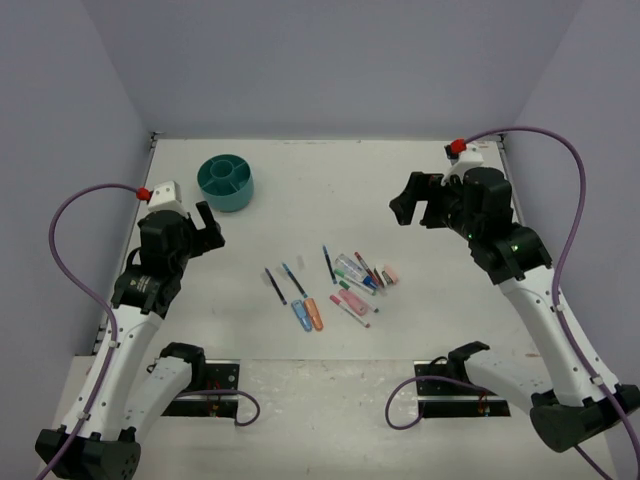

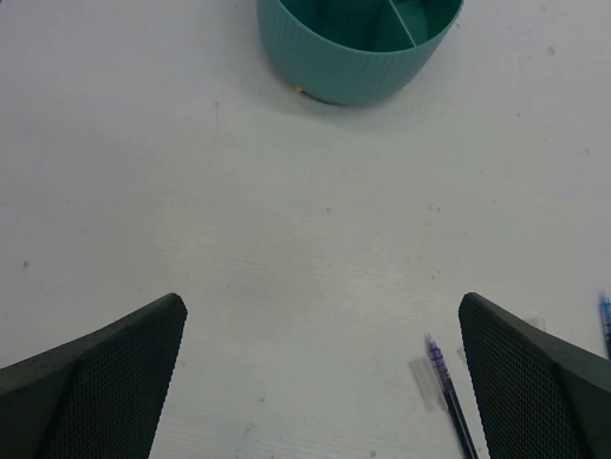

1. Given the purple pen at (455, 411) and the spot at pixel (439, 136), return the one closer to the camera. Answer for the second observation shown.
the purple pen at (455, 411)
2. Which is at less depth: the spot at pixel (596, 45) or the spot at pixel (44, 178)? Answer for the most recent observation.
the spot at pixel (44, 178)
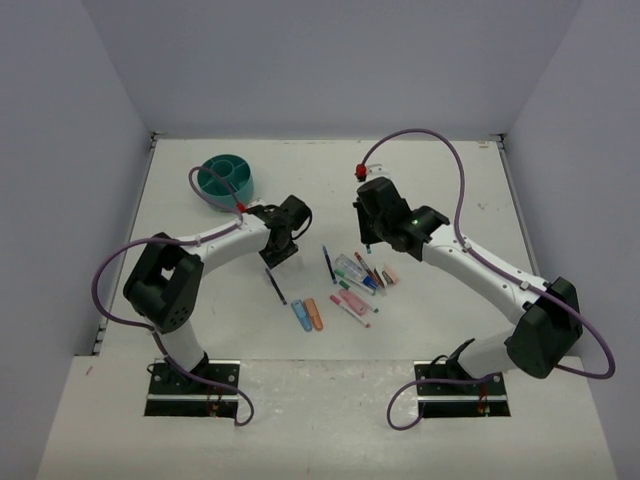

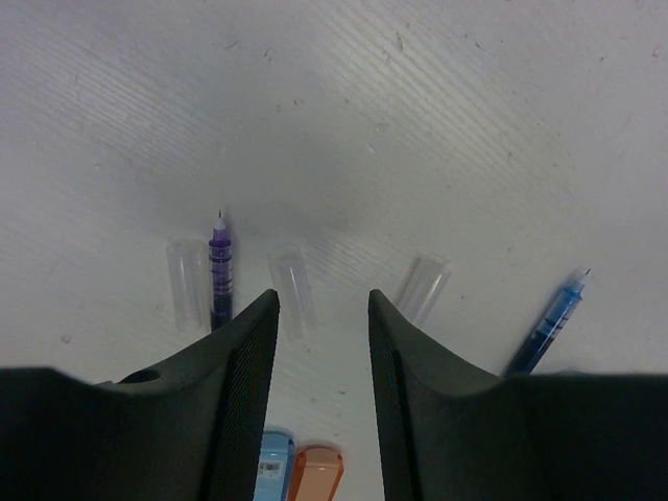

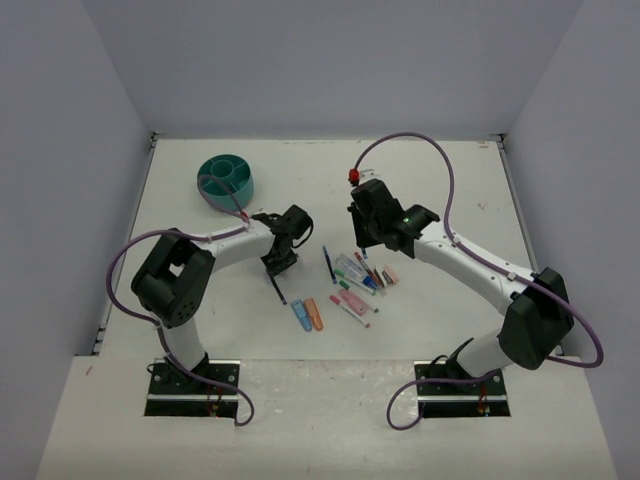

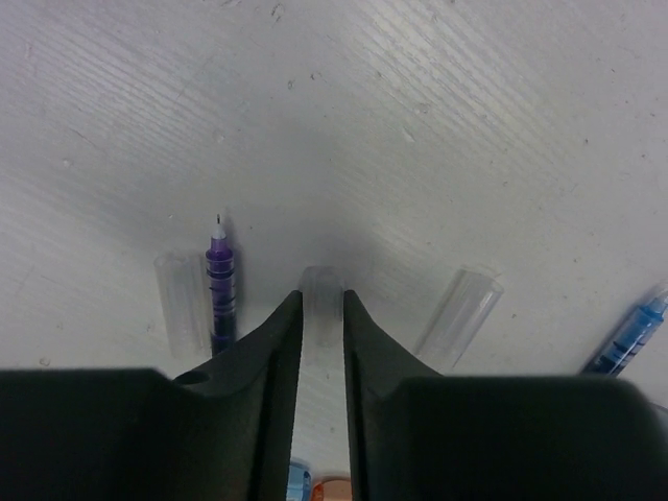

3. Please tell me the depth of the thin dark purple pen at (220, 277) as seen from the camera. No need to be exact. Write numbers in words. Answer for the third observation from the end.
one hundred seventy-five millimetres
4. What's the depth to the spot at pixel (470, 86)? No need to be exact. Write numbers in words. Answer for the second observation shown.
four hundred seventeen millimetres
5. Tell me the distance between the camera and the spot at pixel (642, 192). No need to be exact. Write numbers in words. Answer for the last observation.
one hundred thirty-nine millimetres
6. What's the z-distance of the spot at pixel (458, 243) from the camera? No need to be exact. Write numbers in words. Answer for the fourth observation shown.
one hundred eighty-three millimetres
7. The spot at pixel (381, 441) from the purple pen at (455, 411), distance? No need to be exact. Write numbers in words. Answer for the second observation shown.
sixty-three millimetres
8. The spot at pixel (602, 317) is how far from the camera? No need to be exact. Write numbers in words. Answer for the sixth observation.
one hundred sixty-three millimetres
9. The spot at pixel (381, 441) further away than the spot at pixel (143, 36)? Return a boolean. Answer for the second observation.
false
